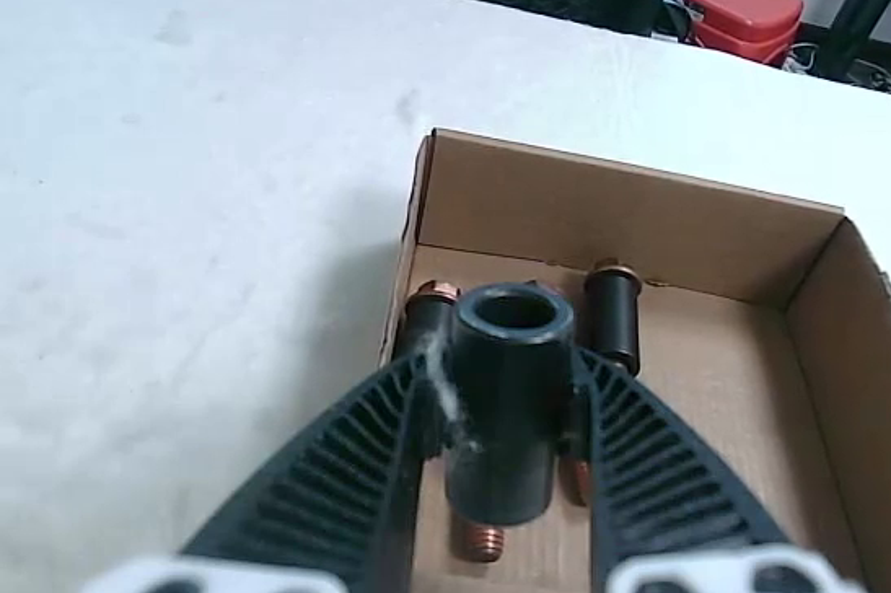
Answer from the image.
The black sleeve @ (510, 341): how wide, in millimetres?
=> Approximately 20 millimetres.
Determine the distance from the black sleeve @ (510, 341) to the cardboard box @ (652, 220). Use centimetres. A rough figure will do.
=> Approximately 17 centimetres.
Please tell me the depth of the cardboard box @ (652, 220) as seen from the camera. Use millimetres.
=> Approximately 275 millimetres.
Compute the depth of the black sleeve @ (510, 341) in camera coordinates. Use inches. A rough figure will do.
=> Approximately 5 inches.
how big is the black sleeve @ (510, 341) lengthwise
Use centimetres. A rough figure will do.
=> Approximately 4 centimetres.
